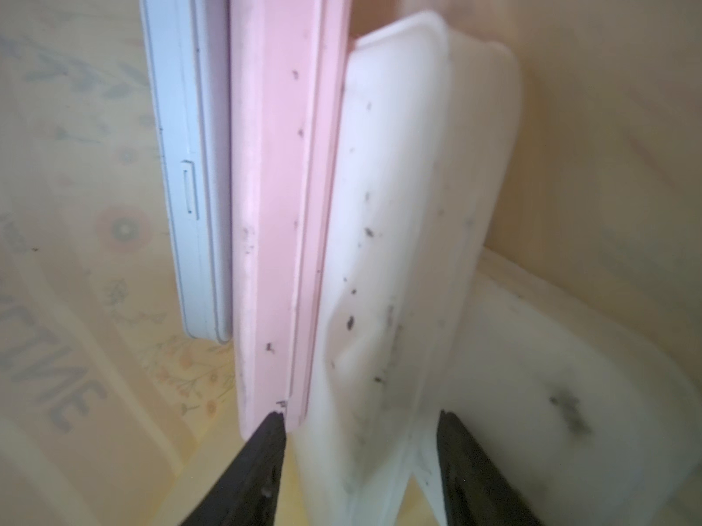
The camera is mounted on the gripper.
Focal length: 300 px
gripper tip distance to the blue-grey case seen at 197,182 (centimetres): 11.2
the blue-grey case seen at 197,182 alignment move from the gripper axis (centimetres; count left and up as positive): [7.1, 5.9]
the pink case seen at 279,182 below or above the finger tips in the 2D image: above
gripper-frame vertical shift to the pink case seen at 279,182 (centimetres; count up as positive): 6.6
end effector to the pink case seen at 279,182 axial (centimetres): 3.4
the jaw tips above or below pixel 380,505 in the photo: above
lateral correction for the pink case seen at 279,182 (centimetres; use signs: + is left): 2.7
